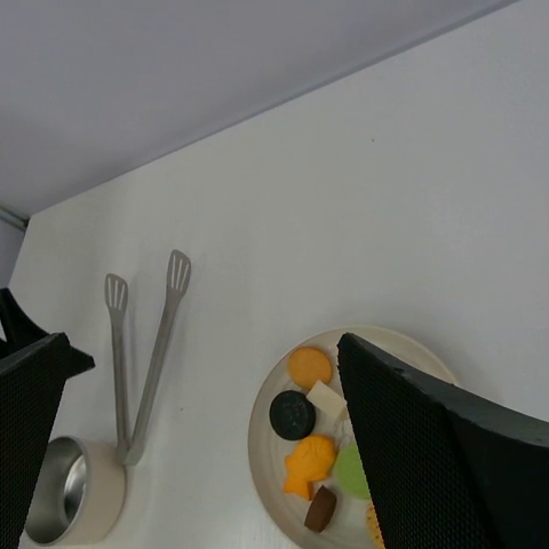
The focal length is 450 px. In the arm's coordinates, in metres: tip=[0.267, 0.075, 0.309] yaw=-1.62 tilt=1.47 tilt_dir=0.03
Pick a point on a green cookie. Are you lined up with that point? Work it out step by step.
Green cookie: pixel (350, 475)
Spot straight below the gripper: (421, 469)
Offset right in the image ≈ -0.054 m
Offset up in the image ≈ -0.001 m
Image right, in the arm's axes = (cos(yaw), sin(yaw)) = (cos(-1.62), sin(-1.62)) = (-0.049, -0.999)
Image up, in the arm's axes = (-sin(yaw), cos(yaw)) = (0.999, -0.049)
Move = offset right × image right + offset up × image up = -0.054 × (-0.049, -0.999) + (-0.001) × (0.999, -0.049) = (0.002, 0.054) m
Goal = tip + move = (0.267, 0.075) + (0.002, 0.054) = (0.269, 0.129) m
Length of the move = √(0.002² + 0.054²) = 0.054 m
Lined up (within 0.02 m)? 0.054 ≥ 0.02, so no
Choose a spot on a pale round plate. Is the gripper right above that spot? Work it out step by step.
Pale round plate: pixel (269, 448)
Spot straight below the gripper: (421, 469)
Offset right in the image ≈ -0.131 m
Offset up in the image ≈ 0.032 m
Image right, in the arm's axes = (cos(yaw), sin(yaw)) = (cos(-1.62), sin(-1.62)) = (-0.049, -0.999)
Image up, in the arm's axes = (-sin(yaw), cos(yaw)) = (0.999, -0.049)
Move = offset right × image right + offset up × image up = -0.131 × (-0.049, -0.999) + 0.032 × (0.999, -0.049) = (0.038, 0.129) m
Goal = tip + move = (0.267, 0.075) + (0.038, 0.129) = (0.305, 0.204) m
Length of the move = √(0.038² + 0.129²) = 0.134 m
Lined up (within 0.02 m)? 0.134 ≥ 0.02, so no
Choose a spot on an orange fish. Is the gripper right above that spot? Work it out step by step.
Orange fish: pixel (309, 463)
Spot straight below the gripper: (421, 469)
Offset right in the image ≈ -0.087 m
Offset up in the image ≈ 0.011 m
Image right, in the arm's axes = (cos(yaw), sin(yaw)) = (cos(-1.62), sin(-1.62)) = (-0.049, -0.999)
Image up, in the arm's axes = (-sin(yaw), cos(yaw)) = (0.999, -0.049)
Move = offset right × image right + offset up × image up = -0.087 × (-0.049, -0.999) + 0.011 × (0.999, -0.049) = (0.015, 0.086) m
Goal = tip + move = (0.267, 0.075) + (0.015, 0.086) = (0.282, 0.161) m
Length of the move = √(0.015² + 0.086²) = 0.087 m
Lined up (within 0.02 m)? 0.087 ≥ 0.02, so no
